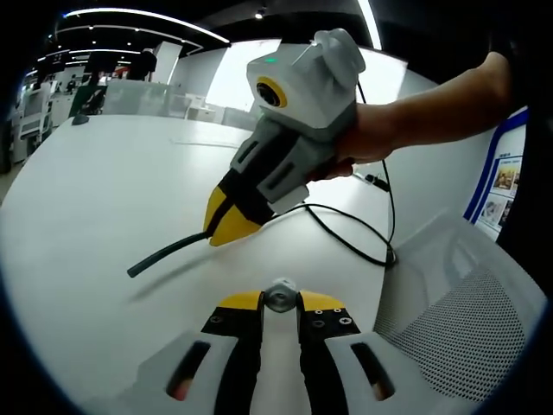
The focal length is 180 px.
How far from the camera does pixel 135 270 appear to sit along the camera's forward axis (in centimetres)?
9.8

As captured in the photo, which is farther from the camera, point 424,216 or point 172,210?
point 424,216

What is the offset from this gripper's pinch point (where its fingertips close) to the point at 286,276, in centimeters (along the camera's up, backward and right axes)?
(-1.1, -6.6, 0.3)

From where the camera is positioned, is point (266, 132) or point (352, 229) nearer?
point (266, 132)

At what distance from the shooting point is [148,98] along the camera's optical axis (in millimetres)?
693

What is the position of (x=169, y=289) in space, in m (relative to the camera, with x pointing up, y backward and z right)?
(-0.062, -0.113, -0.085)

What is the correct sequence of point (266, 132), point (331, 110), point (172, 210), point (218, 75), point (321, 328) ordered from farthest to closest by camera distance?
point (218, 75) > point (172, 210) > point (266, 132) > point (331, 110) > point (321, 328)

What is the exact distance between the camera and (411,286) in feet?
0.714

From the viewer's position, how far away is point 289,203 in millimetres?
143

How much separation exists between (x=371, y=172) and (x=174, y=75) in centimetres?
751.3

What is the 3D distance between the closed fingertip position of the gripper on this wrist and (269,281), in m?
0.053

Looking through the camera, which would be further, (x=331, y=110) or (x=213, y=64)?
(x=213, y=64)

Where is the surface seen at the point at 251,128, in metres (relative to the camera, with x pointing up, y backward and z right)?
(0.948, -1.974, -0.341)

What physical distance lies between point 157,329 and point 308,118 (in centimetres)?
17.4

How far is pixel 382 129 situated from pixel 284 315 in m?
0.184

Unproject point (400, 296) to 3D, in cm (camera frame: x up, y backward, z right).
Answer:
(-13.4, -21.2, 18.4)

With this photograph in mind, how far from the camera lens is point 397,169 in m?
1.970

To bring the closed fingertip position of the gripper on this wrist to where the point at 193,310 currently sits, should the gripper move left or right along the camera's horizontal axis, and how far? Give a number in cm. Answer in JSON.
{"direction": "left", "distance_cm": 6.7}

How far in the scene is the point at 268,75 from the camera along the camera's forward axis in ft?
0.301

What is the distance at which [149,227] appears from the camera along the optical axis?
0.156 metres

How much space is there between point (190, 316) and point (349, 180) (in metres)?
1.057

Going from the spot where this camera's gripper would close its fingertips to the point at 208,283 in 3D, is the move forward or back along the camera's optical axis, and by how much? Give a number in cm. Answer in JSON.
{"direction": "forward", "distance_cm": 2.1}

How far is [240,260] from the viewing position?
0.176 metres

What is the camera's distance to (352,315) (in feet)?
0.516

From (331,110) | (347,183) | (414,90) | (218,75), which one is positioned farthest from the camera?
(218,75)

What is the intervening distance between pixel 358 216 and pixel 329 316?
427 millimetres
